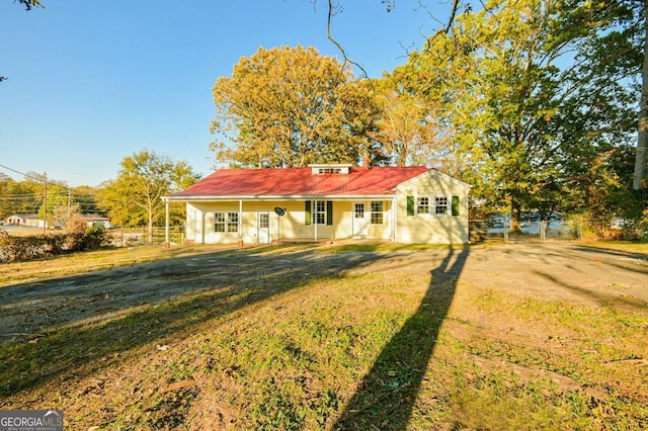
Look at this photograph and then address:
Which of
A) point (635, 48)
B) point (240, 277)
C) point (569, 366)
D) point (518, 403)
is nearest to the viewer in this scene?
point (518, 403)

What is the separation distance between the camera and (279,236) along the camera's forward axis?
17.3 metres

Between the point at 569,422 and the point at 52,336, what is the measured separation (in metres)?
5.46

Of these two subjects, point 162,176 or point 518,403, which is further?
point 162,176

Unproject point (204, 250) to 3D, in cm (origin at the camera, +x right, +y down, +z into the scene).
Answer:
(-588, 171, 1416)

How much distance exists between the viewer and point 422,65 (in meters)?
6.08

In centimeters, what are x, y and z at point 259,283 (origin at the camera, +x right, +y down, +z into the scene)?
(-148, 157, 662)

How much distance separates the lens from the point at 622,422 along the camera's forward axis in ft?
6.72

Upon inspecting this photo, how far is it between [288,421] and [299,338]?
56.7 inches

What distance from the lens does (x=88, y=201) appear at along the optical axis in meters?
68.2

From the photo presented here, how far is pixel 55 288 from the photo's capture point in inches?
252

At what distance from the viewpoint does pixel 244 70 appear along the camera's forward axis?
84.7 ft

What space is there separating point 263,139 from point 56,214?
39517 millimetres

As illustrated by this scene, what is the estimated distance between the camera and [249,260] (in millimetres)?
10516

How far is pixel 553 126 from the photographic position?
1769 centimetres

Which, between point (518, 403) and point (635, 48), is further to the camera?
point (635, 48)

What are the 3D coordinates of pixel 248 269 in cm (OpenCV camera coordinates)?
(-224, 161, 857)

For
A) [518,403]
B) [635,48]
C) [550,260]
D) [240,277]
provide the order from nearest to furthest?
[518,403] → [240,277] → [550,260] → [635,48]

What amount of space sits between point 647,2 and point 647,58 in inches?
214

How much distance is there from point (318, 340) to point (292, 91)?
24955mm

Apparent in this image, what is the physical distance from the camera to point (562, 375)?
2.66 meters

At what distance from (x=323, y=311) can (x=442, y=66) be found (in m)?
4.67

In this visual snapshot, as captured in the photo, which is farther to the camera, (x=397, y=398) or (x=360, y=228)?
(x=360, y=228)
